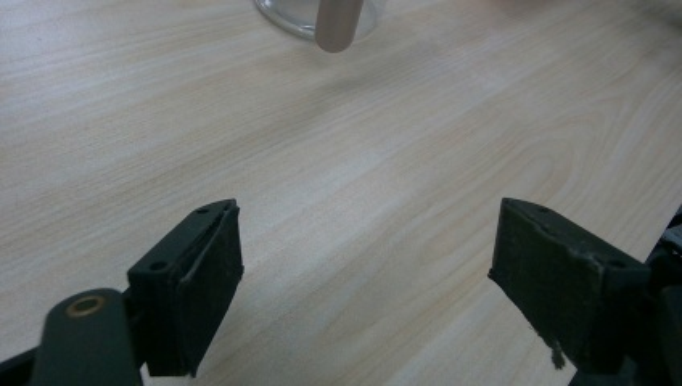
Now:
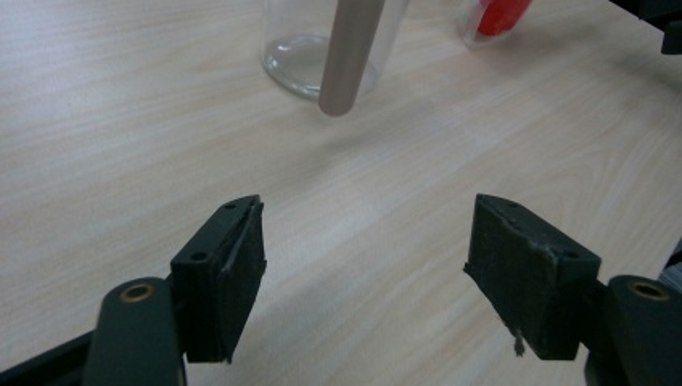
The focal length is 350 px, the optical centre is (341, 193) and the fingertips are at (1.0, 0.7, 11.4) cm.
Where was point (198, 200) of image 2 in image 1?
[186, 141]
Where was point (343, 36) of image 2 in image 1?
out of view
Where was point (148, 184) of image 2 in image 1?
[131, 124]
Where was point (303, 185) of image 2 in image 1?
[299, 127]
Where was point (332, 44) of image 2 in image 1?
out of view
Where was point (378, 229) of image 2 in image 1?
[381, 172]
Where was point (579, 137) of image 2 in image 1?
[592, 83]
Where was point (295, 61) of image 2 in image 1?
out of view
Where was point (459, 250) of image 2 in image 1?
[465, 195]
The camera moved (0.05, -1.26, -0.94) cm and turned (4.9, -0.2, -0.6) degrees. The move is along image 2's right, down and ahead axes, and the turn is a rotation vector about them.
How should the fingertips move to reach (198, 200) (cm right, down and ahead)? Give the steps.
In image 1: (186, 141)
Lens distortion: small
Corrected for the turn = (186, 141) rotated by (-4.9, 0.2, 0.6) degrees = (189, 170)
Shift in y = 170 - 200 = -30 px
Pixels from centre = 170 - 193 = -23 px
Depth = (focal length * move down - pixels from centre * move ahead) / shift = (350 * (-1.26) - (-23) * (-0.94)) / (-30) = (-441 - 21.62) / (-30) = -462.62 / (-30) = 15.4 cm
Right of the camera = (x - centre x) * depth / focal length = (198 - 341) * 15.4 / 350 = -6.3 cm
Down from the camera = (y - centre y) * depth / focal length = (200 - 193) * 15.4 / 350 = 0.3 cm
Offset = (right, down, depth) - fingertips = (-6.3, 0.3, 15.4) - (1.0, 0.7, 11.4) = (-7.3, -0.4, 4.0) cm
Is that point where the fingertips would close? no
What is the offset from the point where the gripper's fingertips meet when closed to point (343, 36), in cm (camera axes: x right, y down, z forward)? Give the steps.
In image 1: out of view, so can't triangulate
Depth by eye ~ 14.8 cm
Right of the camera = (x - centre x) * depth / focal length = (343 - 341) * 14.8 / 350 = 0.1 cm
Down from the camera = (y - centre y) * depth / focal length = (36 - 193) * 14.8 / 350 = -6.6 cm
Offset = (right, down, depth) - fingertips = (0.1, -6.6, 14.8) - (1.0, 0.7, 11.4) = (-0.9, -7.3, 3.4) cm
Is that point where the fingertips would close? no
